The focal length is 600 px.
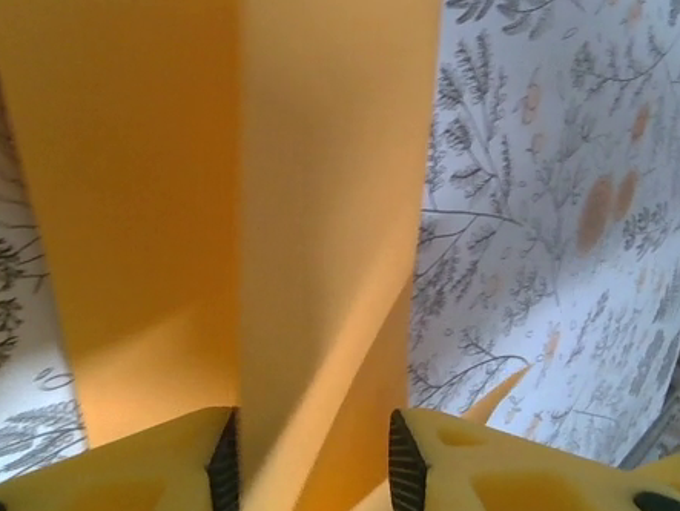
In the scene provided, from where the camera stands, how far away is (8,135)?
0.274 ft

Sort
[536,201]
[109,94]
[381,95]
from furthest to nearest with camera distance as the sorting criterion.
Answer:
[536,201] → [381,95] → [109,94]

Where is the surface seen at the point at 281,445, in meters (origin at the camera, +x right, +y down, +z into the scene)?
(-0.013, 0.040, 0.129)

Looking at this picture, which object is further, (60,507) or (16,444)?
(16,444)

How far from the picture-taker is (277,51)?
107 mm

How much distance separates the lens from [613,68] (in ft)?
0.82

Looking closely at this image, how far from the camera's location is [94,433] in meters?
0.11

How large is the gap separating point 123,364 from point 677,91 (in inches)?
13.30

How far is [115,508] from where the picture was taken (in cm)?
7.2

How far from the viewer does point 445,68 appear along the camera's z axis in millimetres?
161

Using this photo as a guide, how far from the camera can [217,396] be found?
127mm

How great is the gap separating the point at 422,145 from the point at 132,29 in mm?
90

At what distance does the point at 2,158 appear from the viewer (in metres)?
0.08

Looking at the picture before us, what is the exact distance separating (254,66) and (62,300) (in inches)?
2.05

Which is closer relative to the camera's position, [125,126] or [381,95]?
[125,126]

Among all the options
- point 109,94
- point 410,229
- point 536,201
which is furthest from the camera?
point 536,201

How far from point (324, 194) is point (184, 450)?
0.07 meters

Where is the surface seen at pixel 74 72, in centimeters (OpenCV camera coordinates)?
(-4.0, -2.7, 8.6)

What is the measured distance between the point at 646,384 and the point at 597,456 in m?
0.10

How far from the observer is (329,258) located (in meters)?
0.13

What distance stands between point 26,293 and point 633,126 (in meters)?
0.29

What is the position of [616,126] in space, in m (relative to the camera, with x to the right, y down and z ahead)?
(0.126, -0.059, 0.276)

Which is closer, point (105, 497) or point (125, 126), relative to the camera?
point (105, 497)
